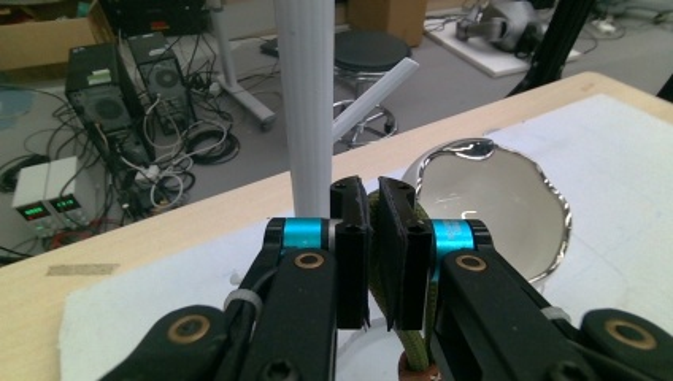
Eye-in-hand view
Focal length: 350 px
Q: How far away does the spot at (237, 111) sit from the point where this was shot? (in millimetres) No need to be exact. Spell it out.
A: one thousand seven hundred thirty-two millimetres
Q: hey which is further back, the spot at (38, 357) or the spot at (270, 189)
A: the spot at (270, 189)
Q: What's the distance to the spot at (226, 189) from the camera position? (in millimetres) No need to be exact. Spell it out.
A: one thousand three hundred sixty millimetres
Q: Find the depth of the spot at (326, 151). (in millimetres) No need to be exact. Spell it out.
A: one hundred fifty-three millimetres
